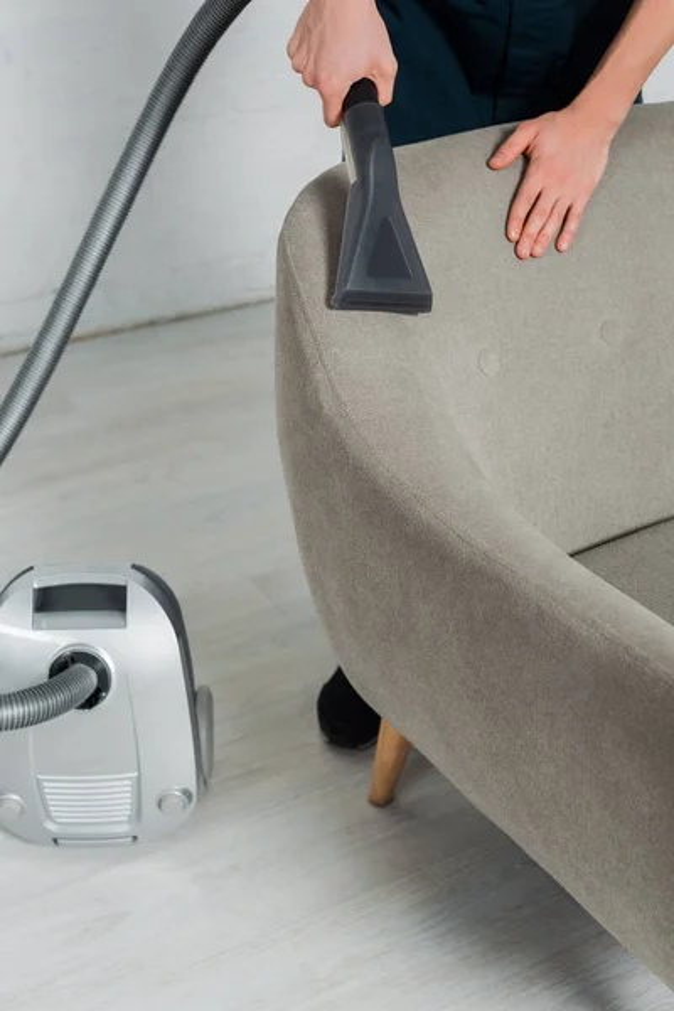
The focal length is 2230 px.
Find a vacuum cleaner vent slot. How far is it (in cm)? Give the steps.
Position in the image: (90, 799)
Opposite edges: (42, 799), (135, 801)
Size in pixels = sqrt((135 - 42)^2 + (801 - 799)^2) = 93 px
True size ≈ 10.5 cm
Distance from the camera = focal length * true size / size in pixels = 2230 * 10.5 / 93 = 251.8 cm
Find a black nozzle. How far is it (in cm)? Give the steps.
Position in the image: (376, 219)
Opposite edges: (359, 81), (386, 310)
Size in pixels = sqrt((386 - 359)^2 + (310 - 81)^2) = 231 px
True size ≈ 23.3 cm
Distance from the camera = focal length * true size / size in pixels = 2230 * 23.3 / 231 = 224.9 cm
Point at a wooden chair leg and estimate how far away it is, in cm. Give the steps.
Position in the image: (388, 765)
Opposite edges: (379, 806), (390, 723)
Size in pixels = sqrt((390 - 379)^2 + (806 - 723)^2) = 84 px
True size ≈ 9.8 cm
Distance from the camera = focal length * true size / size in pixels = 2230 * 9.8 / 84 = 260.2 cm
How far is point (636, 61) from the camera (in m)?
2.402
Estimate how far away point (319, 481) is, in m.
2.250
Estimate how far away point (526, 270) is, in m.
2.445
